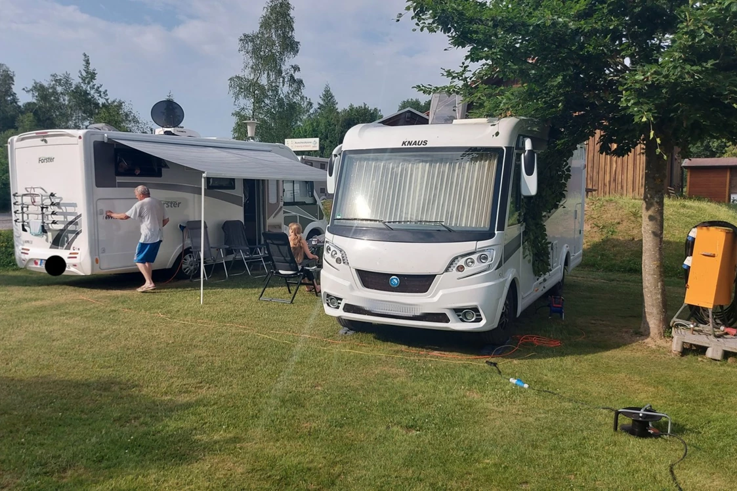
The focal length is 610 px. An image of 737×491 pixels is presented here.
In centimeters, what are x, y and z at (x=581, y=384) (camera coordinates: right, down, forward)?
(190, 124, 543)

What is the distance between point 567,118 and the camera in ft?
23.8

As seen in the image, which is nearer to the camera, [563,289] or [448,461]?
[448,461]

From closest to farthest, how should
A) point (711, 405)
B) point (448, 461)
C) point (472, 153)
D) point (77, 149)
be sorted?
point (448, 461)
point (711, 405)
point (472, 153)
point (77, 149)

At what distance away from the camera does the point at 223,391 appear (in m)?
5.10

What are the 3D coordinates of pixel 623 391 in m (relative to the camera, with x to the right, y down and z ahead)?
(2.20, 1.26, 5.27)

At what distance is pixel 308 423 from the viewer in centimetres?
446

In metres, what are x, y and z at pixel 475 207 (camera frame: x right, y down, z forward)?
(1.10, -0.40, 6.30)

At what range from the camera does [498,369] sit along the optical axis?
584 centimetres

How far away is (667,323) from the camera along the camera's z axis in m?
7.13

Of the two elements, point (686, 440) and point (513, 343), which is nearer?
point (686, 440)

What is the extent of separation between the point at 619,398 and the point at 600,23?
3.61 metres

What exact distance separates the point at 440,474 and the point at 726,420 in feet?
7.94

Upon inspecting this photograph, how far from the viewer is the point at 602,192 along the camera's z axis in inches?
713

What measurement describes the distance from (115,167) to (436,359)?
6484 mm

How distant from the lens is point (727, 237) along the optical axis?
6.25 m

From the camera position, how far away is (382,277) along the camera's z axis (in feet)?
20.7

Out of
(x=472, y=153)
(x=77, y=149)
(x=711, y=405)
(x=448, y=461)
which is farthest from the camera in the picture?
(x=77, y=149)

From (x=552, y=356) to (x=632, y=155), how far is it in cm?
1343

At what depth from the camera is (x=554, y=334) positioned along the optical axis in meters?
7.39

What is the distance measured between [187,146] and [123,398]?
696 centimetres

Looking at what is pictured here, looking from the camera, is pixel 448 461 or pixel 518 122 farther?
pixel 518 122

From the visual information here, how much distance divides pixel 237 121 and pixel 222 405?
98.8 ft
